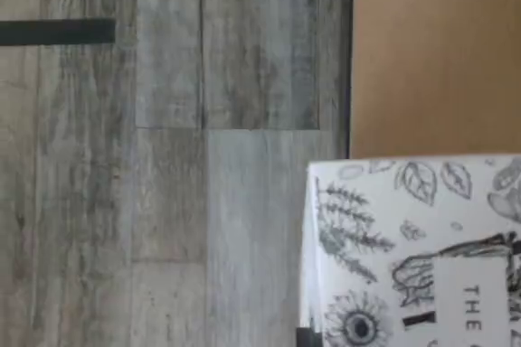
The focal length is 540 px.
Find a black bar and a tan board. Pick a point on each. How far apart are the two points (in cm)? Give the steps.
Black bar: pixel (73, 31), depth: about 40.3 cm
Tan board: pixel (465, 67), depth: about 32.8 cm
Offset across the image: about 26.7 cm
Depth offset = 40.3 - 32.8 = 7.5 cm
Straight-line distance = sqrt(offset across the image^2 + depth offset^2) = sqrt(26.7^2 + 7.5^2) = 27.7 cm
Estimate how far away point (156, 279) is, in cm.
39.5
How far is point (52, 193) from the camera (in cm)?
39.8
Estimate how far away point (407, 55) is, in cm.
32.8
